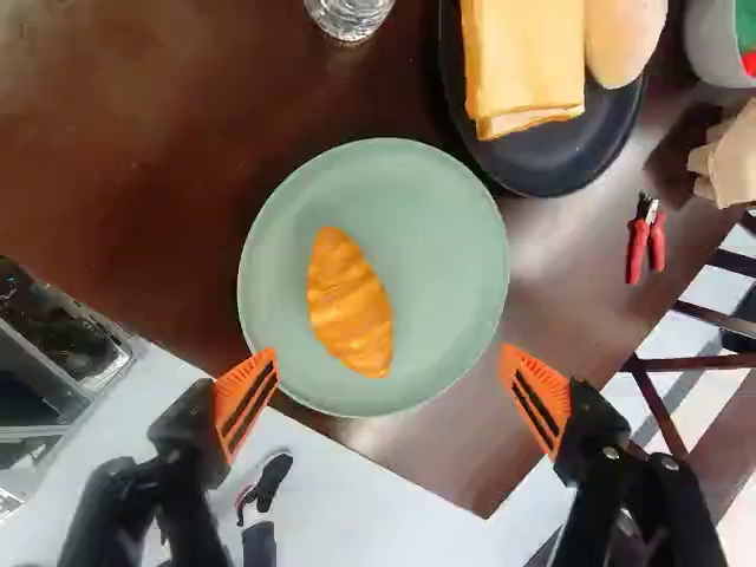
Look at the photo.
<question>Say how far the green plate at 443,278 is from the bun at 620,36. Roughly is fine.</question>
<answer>Roughly 10 inches.</answer>
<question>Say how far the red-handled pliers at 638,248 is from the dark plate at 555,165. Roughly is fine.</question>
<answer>Roughly 8 inches.</answer>
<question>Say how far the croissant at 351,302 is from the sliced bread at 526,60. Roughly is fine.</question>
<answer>Roughly 9 inches.</answer>
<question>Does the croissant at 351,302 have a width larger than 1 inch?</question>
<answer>Yes</answer>
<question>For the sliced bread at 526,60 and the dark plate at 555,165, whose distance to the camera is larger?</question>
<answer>Looks like the dark plate.</answer>
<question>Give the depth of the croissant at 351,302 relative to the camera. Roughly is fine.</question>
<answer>It's roughly 9 inches from the lens.</answer>
